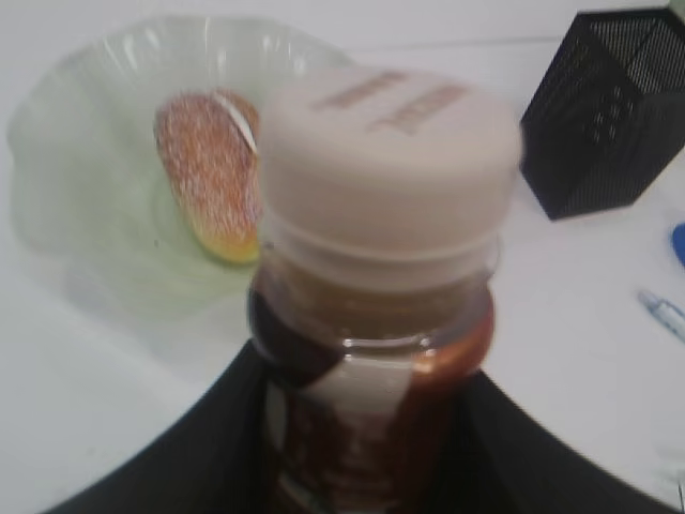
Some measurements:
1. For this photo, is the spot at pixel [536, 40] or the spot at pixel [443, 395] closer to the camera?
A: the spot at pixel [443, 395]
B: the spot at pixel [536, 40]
A
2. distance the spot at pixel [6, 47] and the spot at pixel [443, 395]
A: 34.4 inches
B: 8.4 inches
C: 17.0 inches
C
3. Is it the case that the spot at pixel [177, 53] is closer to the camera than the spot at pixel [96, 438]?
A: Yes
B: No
B
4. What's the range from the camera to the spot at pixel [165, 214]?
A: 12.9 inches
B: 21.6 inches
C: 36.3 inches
A
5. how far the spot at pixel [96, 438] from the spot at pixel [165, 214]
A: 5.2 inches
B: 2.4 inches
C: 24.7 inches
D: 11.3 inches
A
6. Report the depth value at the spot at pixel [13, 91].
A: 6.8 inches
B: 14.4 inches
B
